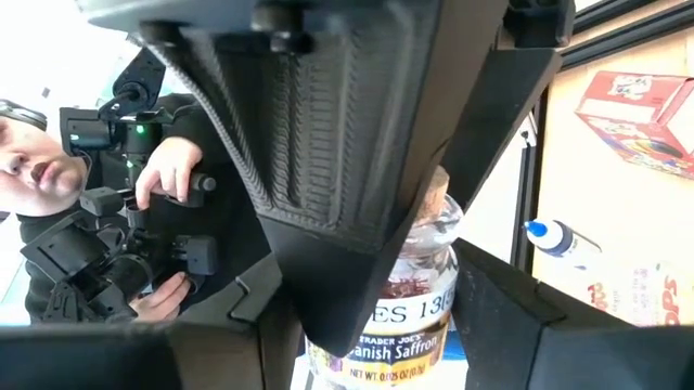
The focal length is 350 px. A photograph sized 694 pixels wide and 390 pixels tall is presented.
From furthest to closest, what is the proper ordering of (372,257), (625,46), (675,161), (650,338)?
(625,46)
(675,161)
(372,257)
(650,338)

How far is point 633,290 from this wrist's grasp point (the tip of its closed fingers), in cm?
36.4

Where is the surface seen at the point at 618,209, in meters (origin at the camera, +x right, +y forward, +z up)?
(0.294, 0.376, -0.018)

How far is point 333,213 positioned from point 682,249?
412mm

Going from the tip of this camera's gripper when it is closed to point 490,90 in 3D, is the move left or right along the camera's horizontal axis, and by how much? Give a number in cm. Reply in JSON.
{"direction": "right", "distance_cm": 3.6}

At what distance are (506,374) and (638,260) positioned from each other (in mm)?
379

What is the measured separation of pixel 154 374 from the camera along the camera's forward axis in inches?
1.39

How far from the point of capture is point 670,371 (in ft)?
0.129

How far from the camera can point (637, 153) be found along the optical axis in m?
0.354

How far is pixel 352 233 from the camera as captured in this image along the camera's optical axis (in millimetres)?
62

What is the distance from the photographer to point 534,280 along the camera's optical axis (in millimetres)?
76

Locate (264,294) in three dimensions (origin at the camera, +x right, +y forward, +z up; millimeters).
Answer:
(-16, 69, -20)

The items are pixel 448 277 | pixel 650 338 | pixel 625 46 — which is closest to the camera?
pixel 650 338

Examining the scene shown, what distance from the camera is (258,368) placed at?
0.061m

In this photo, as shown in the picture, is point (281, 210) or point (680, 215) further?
point (680, 215)

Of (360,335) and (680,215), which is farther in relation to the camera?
(680,215)

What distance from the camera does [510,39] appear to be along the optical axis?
4.65 inches

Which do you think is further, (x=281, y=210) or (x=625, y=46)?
(x=625, y=46)

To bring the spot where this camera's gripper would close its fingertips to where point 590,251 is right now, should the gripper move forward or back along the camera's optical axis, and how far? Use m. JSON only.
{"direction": "forward", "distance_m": 0.274}

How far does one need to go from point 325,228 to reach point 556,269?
43.1 centimetres

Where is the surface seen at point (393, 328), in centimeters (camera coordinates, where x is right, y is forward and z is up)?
(1.1, 8.0, -3.1)

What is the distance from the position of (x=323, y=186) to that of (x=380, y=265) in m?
0.018

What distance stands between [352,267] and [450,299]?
36 millimetres

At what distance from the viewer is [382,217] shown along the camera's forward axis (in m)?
0.059

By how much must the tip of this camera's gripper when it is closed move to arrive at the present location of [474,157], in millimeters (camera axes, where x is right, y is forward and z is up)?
(30, 1, 29)

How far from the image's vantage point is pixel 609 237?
0.373m

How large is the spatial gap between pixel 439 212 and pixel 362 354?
0.038 meters
